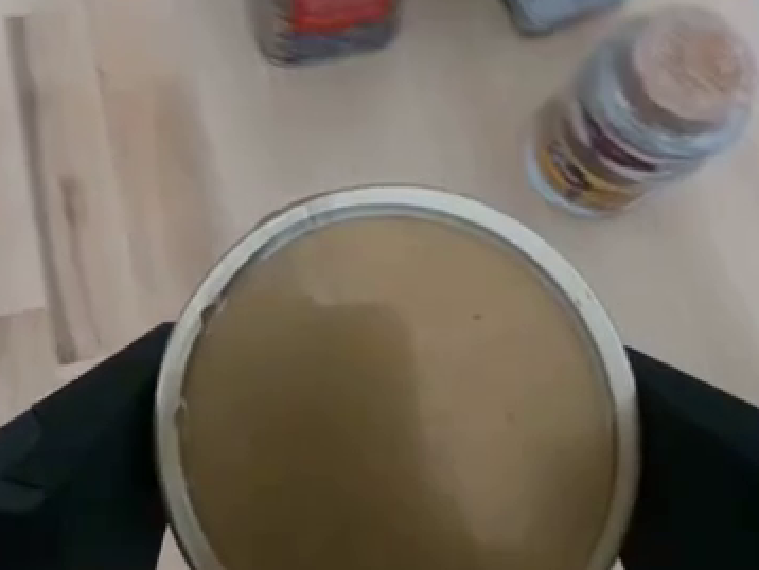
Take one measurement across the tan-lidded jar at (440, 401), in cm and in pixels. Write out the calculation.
Real size ≈ 5.9 cm
Endpoints: (155, 401), (634, 401)
Apparent size = 634 - 155 = 479 px
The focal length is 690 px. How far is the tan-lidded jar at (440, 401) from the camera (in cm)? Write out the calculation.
Distance = focal length × real size / apparent size = 690 × 5.9 / 479 = 8.5 cm
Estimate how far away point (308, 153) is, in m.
0.21
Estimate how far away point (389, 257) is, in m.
0.09
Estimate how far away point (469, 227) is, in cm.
8.7
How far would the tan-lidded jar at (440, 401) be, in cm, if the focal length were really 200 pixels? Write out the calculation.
Distance = focal length × real size / apparent size = 200 × 5.9 / 479 = 2.5 cm
